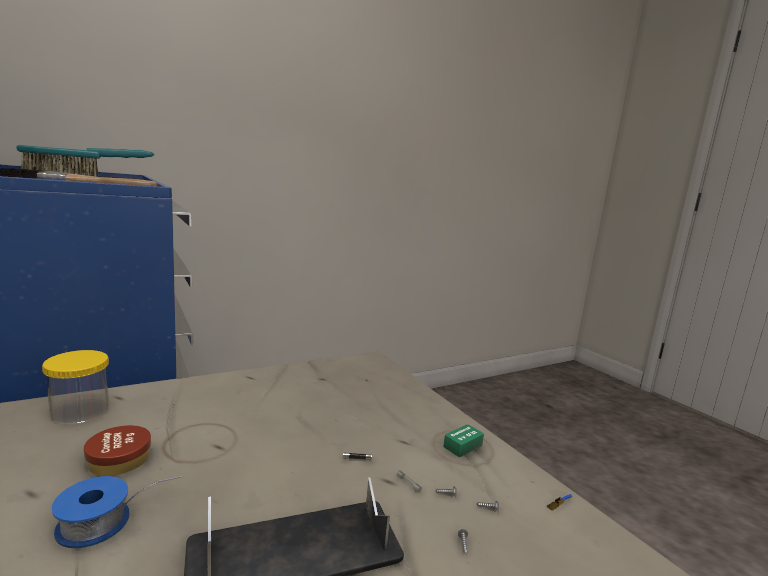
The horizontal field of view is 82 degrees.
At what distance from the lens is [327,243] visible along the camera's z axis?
1.80 meters

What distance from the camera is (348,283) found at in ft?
6.22

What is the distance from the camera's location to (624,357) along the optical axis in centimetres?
259.2

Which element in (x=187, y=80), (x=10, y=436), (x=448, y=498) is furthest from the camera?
(x=187, y=80)

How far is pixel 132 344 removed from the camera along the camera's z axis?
0.71 meters

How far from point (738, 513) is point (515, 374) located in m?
1.16

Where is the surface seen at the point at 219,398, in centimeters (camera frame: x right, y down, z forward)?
(-22.5, 15.1, 60.4)

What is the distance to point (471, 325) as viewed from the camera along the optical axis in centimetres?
233.6

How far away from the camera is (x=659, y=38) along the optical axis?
92.49 inches

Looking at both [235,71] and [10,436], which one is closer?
[10,436]

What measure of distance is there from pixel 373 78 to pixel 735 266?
1901 millimetres

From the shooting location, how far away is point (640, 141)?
8.064 feet

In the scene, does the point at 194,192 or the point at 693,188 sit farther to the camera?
the point at 693,188

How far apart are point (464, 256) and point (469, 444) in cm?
173.2

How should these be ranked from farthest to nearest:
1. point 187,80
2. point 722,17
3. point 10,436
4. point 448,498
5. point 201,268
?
point 722,17, point 201,268, point 187,80, point 10,436, point 448,498

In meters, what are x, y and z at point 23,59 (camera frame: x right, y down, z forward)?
(-0.988, -0.626, 1.209)

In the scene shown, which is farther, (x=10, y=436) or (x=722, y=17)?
(x=722, y=17)

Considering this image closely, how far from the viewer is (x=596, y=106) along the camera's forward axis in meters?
2.42

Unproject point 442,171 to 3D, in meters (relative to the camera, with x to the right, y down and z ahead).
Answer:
(0.266, -0.529, 2.005)

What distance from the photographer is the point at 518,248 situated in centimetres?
237.7

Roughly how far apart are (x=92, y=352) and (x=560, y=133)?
2376 millimetres

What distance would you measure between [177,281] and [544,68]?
1.94 metres

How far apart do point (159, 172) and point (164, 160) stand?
0.04 m
